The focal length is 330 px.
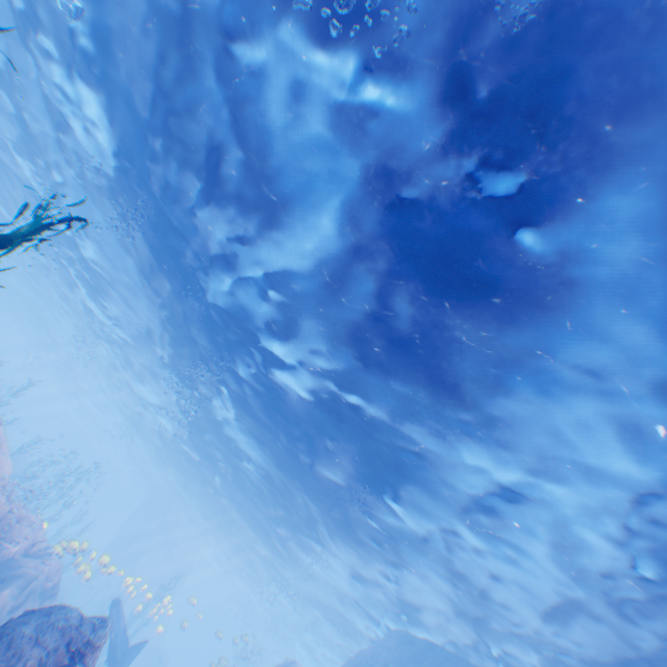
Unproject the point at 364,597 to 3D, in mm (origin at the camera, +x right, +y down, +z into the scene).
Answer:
(1868, 16054, 20266)

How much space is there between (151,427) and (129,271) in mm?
19861

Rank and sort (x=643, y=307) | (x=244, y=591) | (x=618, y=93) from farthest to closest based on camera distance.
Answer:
(x=244, y=591)
(x=643, y=307)
(x=618, y=93)

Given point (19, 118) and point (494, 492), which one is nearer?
point (494, 492)

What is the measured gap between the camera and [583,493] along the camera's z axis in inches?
317

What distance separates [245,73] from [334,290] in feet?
18.4

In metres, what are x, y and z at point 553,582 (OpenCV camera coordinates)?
(6.68, 7.53, 10.10)

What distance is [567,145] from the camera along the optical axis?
5.23m

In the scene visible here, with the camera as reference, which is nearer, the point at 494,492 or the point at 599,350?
the point at 599,350

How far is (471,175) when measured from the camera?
6.20m

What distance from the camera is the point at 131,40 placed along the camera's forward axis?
9.46 metres

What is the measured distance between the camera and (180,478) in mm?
35000

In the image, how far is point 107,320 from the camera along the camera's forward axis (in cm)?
2331

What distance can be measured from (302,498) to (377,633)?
12173 millimetres

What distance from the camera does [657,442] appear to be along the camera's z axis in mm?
6555

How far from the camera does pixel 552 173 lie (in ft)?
18.1

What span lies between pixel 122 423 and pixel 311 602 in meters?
28.2

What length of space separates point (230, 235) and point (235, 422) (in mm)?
11510

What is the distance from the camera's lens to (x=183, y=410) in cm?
2309

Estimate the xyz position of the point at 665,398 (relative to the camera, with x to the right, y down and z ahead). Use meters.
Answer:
(6.08, 1.19, 6.11)

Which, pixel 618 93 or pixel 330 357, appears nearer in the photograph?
pixel 618 93

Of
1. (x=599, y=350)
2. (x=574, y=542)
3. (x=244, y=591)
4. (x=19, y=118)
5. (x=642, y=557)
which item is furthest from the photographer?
(x=244, y=591)

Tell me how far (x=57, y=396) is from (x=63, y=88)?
72451 millimetres
